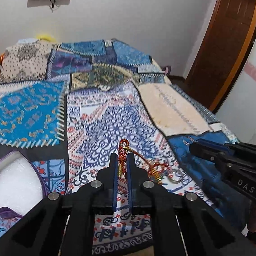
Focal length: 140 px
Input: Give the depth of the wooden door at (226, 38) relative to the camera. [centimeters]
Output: around 119.5 cm
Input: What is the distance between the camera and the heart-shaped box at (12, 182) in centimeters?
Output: around 12.1 cm
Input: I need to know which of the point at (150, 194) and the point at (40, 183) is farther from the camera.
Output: the point at (40, 183)
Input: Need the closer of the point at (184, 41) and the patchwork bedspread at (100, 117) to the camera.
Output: the patchwork bedspread at (100, 117)
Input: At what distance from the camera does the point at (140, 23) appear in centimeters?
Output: around 122.3 cm
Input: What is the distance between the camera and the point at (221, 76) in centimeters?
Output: around 140.7 cm
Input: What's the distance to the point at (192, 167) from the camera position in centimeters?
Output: around 17.8 cm
